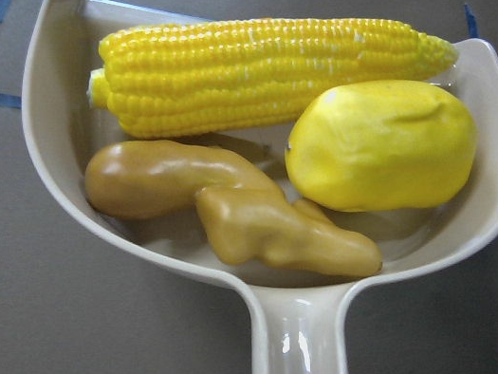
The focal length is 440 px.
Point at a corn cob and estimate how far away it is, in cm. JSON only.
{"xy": [174, 81], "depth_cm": 19.1}
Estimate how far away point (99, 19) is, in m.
0.220
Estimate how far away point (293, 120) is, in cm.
21.2
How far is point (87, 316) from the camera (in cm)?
24.0
